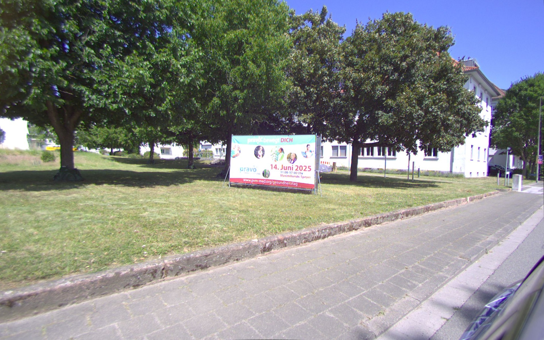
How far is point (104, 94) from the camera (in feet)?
31.8

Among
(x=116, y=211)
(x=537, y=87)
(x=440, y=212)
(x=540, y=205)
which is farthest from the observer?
(x=537, y=87)

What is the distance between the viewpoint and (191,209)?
241 inches

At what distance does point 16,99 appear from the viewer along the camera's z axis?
8.15 metres

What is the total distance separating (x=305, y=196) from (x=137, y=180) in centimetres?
809

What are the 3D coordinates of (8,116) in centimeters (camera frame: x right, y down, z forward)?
(-1147, -215, 1240)

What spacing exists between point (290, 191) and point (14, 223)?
7.33 m

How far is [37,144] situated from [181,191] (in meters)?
27.6

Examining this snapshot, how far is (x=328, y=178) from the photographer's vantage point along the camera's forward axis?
2192 cm

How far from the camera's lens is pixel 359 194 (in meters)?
9.57

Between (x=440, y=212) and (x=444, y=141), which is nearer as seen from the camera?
(x=440, y=212)

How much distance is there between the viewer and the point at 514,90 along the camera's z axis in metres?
34.7

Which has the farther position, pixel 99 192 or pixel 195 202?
pixel 99 192

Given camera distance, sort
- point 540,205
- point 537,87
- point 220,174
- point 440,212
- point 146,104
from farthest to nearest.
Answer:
point 537,87
point 220,174
point 540,205
point 146,104
point 440,212

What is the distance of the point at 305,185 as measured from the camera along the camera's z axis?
9462mm

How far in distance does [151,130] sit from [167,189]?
68.1 ft

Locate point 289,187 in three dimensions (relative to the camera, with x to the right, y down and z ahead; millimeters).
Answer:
(743, 692, 9982)

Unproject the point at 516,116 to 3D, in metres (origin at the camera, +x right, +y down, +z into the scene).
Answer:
(29.00, -5.67, 32.94)

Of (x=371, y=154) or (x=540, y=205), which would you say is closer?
(x=540, y=205)

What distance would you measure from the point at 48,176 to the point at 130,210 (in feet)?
37.6

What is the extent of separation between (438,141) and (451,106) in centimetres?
318

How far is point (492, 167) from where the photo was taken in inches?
1581

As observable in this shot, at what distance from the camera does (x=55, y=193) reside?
25.8 ft
